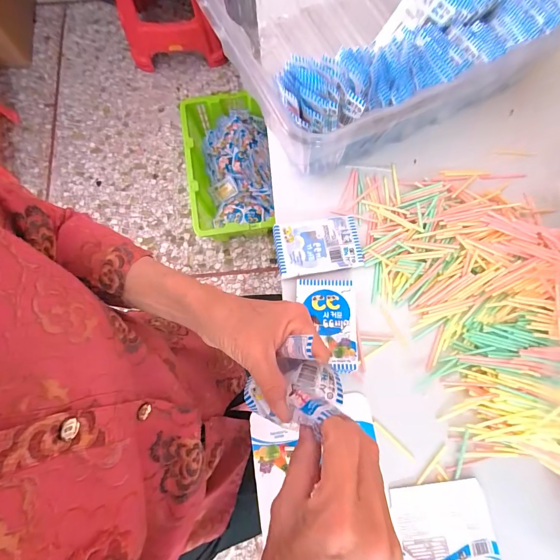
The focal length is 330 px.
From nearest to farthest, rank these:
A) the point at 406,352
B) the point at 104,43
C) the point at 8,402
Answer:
the point at 8,402 < the point at 406,352 < the point at 104,43

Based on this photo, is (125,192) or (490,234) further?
(125,192)

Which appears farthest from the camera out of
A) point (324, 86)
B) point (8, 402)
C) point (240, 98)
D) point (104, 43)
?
point (104, 43)

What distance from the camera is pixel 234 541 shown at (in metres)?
0.50

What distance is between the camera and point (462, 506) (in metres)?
0.35

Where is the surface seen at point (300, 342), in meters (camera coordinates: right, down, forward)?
(0.015, 0.045, 0.239)

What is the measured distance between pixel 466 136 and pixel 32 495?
0.59 meters

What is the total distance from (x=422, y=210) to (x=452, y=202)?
0.04 metres

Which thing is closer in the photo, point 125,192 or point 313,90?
point 313,90

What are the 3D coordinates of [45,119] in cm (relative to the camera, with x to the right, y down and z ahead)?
(-84.9, -58.1, 119.8)

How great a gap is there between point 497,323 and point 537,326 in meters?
0.04

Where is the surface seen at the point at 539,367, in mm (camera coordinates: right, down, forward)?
(281, 95, 358)

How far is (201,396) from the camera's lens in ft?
1.32

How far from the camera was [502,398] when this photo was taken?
1.184ft

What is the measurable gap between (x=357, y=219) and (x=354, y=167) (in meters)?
0.08

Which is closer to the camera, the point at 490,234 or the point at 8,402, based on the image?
the point at 8,402

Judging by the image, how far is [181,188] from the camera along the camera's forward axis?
1151 mm

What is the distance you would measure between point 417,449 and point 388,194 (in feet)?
1.04

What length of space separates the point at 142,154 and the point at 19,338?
1128 millimetres

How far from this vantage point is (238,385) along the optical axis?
51.8 centimetres

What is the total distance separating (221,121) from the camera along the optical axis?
1.06m

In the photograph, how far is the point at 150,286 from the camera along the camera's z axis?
302mm

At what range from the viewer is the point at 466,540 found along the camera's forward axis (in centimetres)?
34.6
